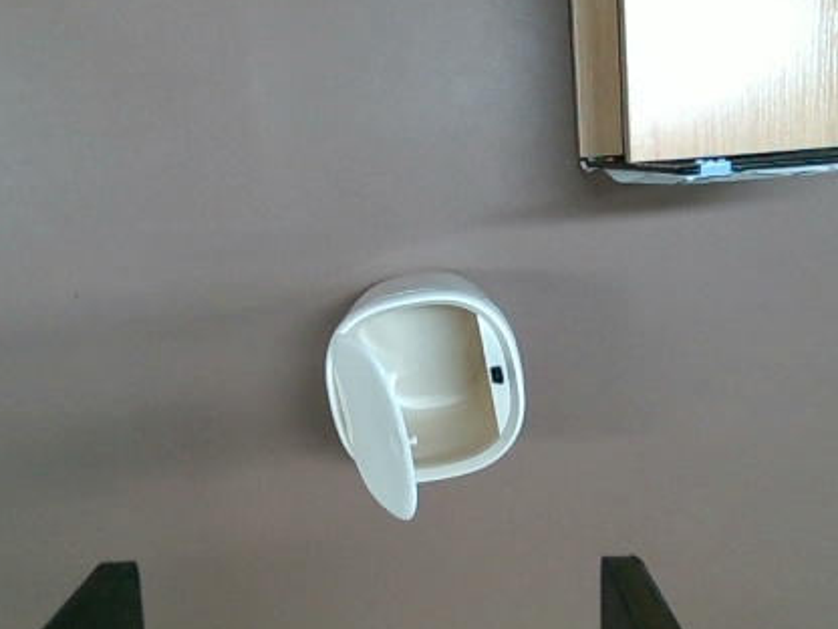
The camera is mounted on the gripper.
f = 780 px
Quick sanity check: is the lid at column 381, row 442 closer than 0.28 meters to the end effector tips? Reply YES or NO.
NO
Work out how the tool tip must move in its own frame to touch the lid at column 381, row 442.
0.023 meters to the left, 0.099 meters down and 0.355 meters forward
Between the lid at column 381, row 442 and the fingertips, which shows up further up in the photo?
the lid at column 381, row 442
